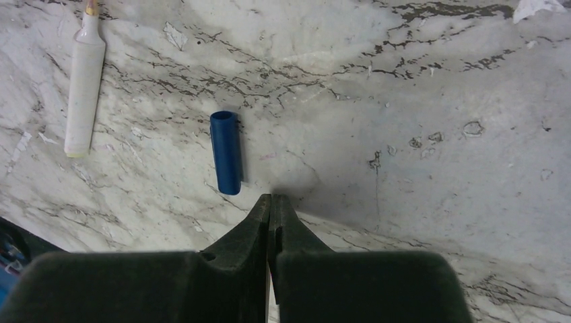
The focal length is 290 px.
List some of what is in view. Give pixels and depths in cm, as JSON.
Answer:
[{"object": "white pen", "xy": [85, 87], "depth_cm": 14.9}, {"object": "blue cap", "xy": [225, 153], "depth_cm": 13.6}]

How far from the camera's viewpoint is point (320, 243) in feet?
0.272

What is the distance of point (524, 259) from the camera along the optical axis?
11.7 cm

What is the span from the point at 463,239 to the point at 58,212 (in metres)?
0.331

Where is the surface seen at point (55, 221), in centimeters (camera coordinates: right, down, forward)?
(-23.5, 5.9, 29.1)

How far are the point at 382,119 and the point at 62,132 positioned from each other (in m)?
0.209

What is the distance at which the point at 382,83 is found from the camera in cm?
10.2

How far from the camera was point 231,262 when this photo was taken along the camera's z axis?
3.9 cm

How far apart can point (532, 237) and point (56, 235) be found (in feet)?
1.309

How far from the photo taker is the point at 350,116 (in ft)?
0.370

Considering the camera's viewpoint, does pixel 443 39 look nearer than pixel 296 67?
Yes

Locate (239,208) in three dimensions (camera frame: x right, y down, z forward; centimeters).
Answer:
(-2.8, 2.6, 16.9)

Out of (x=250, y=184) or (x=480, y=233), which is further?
(x=250, y=184)

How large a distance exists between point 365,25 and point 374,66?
13mm

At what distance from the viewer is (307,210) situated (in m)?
0.149

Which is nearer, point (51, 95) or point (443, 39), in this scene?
point (443, 39)

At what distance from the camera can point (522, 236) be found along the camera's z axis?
0.113 metres

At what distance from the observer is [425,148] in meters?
0.108
